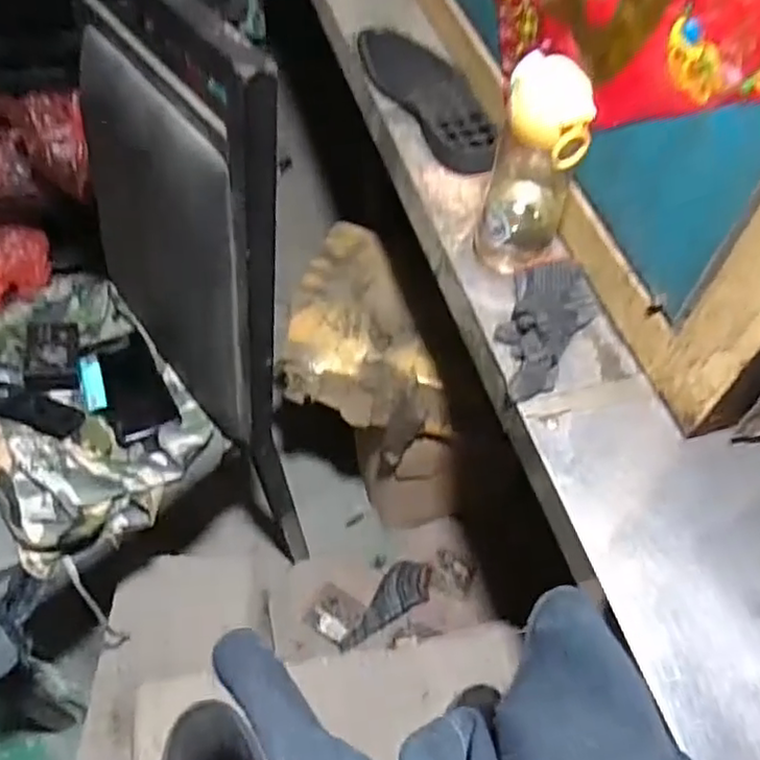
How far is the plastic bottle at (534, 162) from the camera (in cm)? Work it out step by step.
Opposite edges: (562, 54), (512, 274)
Real size ≈ 20.3 cm
Apparent size = √((562 − 512)² + (274 − 54)²) = 226 px
Focal length ≈ 690 px
Depth = focal length × real size / apparent size = 690 × 20.3 / 226 = 62.0 cm
